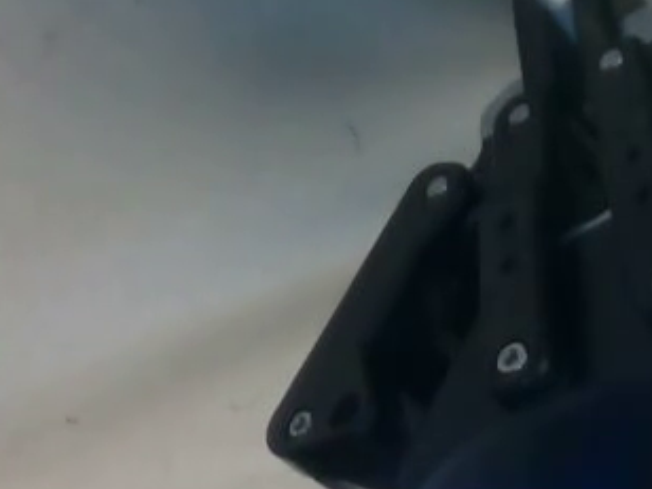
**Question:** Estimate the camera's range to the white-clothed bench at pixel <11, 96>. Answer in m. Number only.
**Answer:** 0.50

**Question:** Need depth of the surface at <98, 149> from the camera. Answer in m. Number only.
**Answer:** 0.51

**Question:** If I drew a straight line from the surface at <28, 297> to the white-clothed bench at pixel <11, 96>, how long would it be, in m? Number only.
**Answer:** 0.08

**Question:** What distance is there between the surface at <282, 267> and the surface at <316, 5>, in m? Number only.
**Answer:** 0.11

